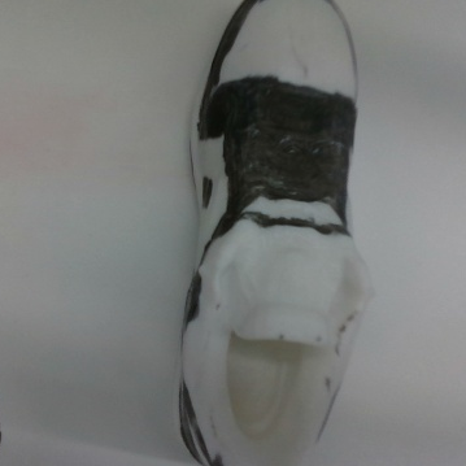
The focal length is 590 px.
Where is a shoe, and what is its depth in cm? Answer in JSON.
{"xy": [278, 295], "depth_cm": 14.7}
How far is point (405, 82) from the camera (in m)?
0.217
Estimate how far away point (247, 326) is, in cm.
14.7
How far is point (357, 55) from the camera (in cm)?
21.4
